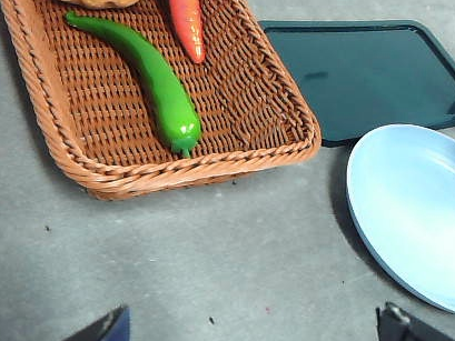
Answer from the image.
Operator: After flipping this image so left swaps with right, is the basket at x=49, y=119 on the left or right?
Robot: right
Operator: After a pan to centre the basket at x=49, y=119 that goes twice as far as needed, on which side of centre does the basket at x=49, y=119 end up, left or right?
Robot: right
